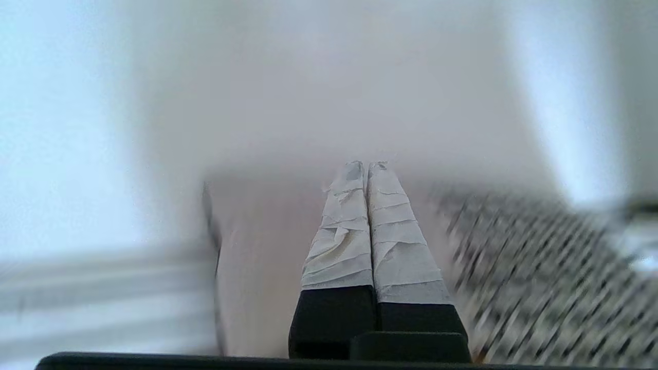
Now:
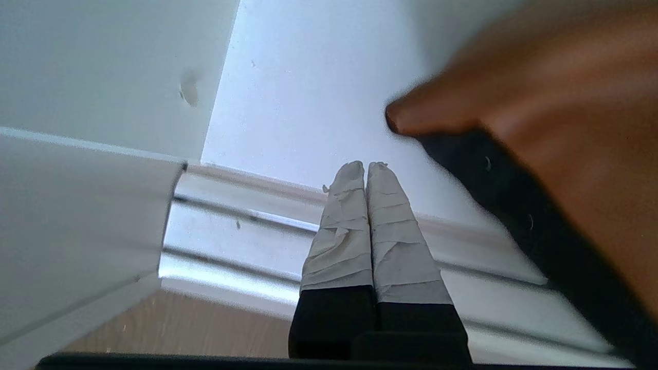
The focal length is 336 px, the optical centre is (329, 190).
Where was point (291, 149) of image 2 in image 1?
[57, 243]
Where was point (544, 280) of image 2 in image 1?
hidden
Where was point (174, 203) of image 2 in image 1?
out of view
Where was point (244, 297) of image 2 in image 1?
out of view
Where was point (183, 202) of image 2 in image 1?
out of view
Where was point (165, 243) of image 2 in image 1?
out of view
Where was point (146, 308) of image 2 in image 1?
out of view
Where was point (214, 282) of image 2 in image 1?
out of view
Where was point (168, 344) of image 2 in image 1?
out of view
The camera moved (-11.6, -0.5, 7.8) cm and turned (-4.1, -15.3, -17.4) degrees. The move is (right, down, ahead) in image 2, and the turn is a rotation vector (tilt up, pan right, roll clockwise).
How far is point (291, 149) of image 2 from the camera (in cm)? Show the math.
Match in image 1: (57, 243)
Lens distortion: small
Without the rotation = (57, 243) rotated by (4.1, 15.3, 17.4) degrees = (181, 154)
Disparity in x = 181 - 291 = -110 px
Pixels from centre = 181 - 329 = -148 px
Depth = (focal length * move right - pixels from centre * move ahead) / disparity = (336 * (-11.6) - (-148) * 7.8) / (-110) = (-3897.6 - (-1154.4)) / (-110) = -2743.2 / (-110) = 24.9 cm
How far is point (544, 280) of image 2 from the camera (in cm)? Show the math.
Match in image 1: hidden, so can't triangulate
Depth: about 24.6 cm
